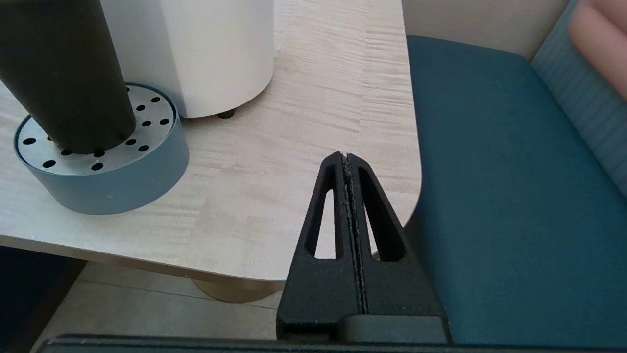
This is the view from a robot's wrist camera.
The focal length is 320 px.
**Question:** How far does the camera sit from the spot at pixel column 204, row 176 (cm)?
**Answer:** approx. 29.3 centimetres

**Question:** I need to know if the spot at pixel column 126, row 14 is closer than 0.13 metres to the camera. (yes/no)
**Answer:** no

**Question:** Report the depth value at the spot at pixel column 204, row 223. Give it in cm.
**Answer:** approx. 25.9 centimetres

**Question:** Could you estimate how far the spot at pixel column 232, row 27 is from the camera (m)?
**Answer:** approx. 0.290 metres

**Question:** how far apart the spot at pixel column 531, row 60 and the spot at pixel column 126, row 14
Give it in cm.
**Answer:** approx. 135.4 centimetres

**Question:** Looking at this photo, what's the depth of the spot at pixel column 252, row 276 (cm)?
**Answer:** approx. 22.9 centimetres

